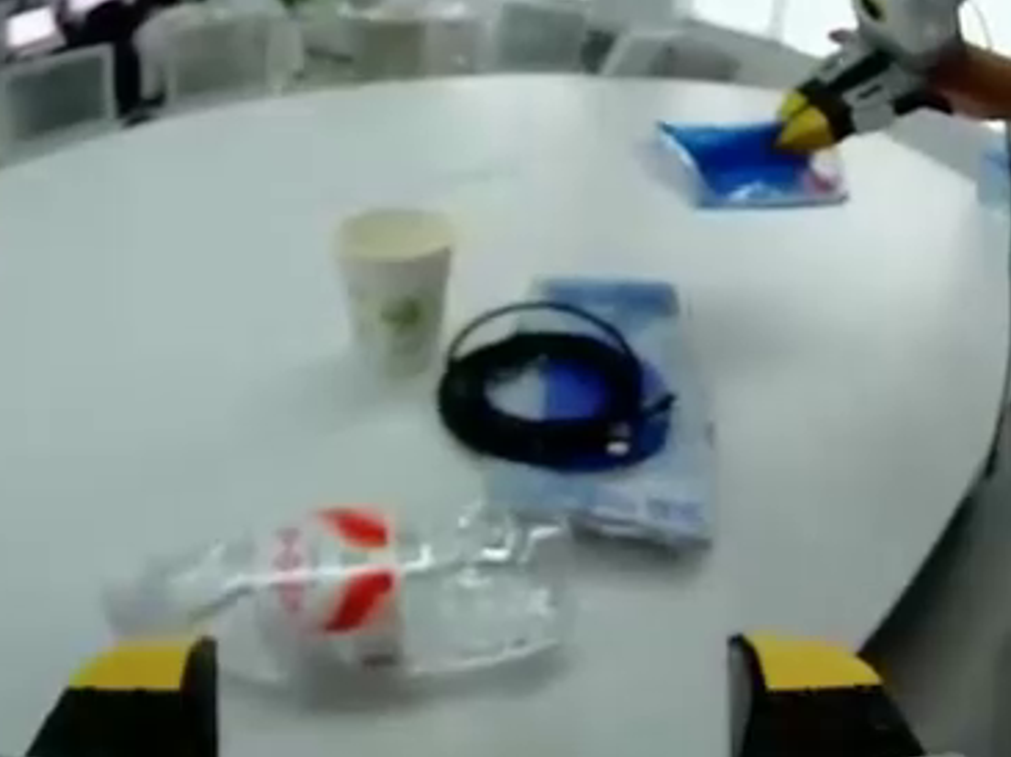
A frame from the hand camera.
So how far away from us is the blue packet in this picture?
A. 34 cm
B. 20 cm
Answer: A.
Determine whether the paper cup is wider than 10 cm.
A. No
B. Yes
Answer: A.
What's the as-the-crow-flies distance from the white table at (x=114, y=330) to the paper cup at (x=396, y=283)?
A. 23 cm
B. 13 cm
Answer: A.
